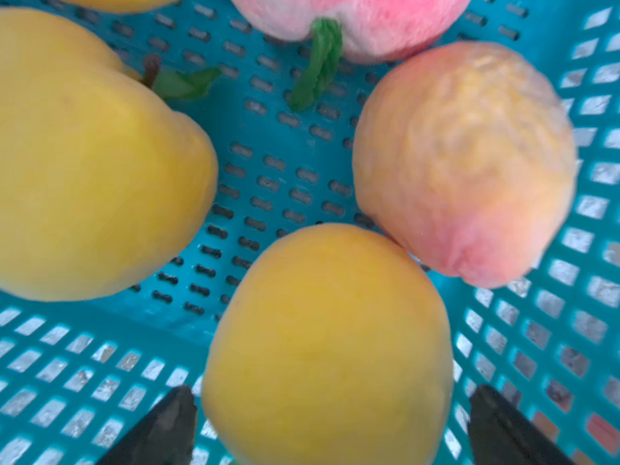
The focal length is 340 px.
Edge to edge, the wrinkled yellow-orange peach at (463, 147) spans 63 millimetres.
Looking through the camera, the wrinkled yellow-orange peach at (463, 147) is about 85 millimetres away.
